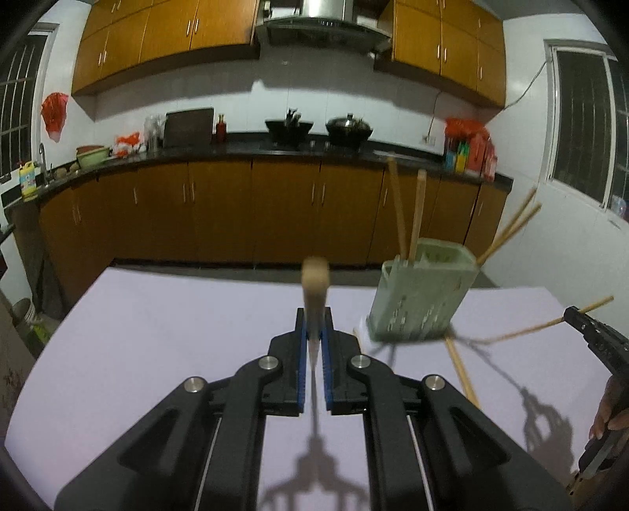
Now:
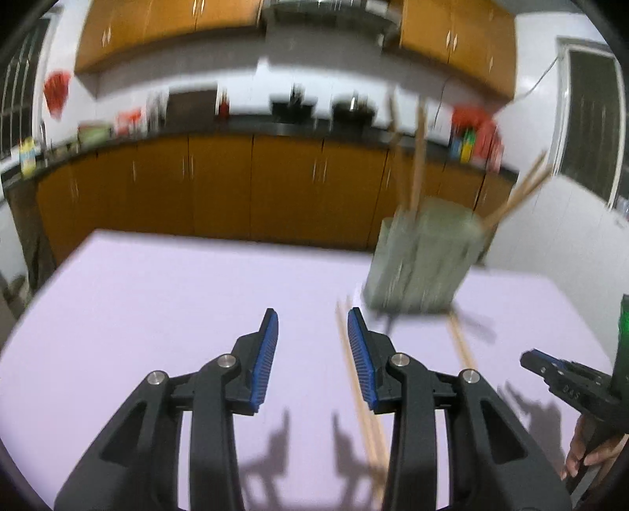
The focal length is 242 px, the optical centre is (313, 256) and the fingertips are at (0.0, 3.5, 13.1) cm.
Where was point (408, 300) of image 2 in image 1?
[408, 329]
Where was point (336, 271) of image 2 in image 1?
[341, 303]
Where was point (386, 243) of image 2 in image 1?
[387, 281]
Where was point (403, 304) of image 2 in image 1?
[404, 333]
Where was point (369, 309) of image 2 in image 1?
[373, 341]
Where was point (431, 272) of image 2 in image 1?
[429, 303]
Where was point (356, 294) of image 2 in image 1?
[361, 327]
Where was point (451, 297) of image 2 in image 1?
[447, 323]
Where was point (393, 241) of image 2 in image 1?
[394, 279]
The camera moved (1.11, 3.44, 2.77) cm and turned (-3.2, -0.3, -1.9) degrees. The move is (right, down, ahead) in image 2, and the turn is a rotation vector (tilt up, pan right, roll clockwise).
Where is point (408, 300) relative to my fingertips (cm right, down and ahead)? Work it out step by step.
Same point in image 1: (408, 329)
Lens distortion: too large to triangulate
Estimated depth ≈ 30.3 cm
Right of the camera ≈ 12.6 cm
Down from the camera ≈ 5.9 cm
From the fingertips = (right, down, depth) - fingertips = (12.6, 5.9, 30.3) - (0.0, 3.5, 13.1) = (12.6, 2.4, 17.2) cm
Between the fingers? no
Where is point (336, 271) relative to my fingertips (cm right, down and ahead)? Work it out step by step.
Same point in image 1: (341, 303)
Lens distortion: small
Without the rotation = (341, 303) rotated by (3.2, 0.3, 1.9) degrees = (341, 290)
Parallax in y = 290 - 271 = 19 px
Pixels from centre = 290 - 256 = 34 px
Depth = (focal length * move down - pixels from centre * move ahead) / parallax = (242 * 3.44 - 34 * 2.77) / 19 = (832.48 - 94.18) / 19 = 738.3 / 19 = 38.9 cm
Right of the camera = (x - centre x) * depth / focal length = (336 - 313) * 38.9 / 242 = 3.7 cm
Down from the camera = (y - centre y) * depth / focal length = (271 - 256) * 38.9 / 242 = 2.4 cm
From the fingertips = (right, down, depth) - fingertips = (3.7, 2.4, 38.9) - (0.0, 3.5, 13.1) = (3.7, -1.1, 25.8) cm
Between the fingers? no
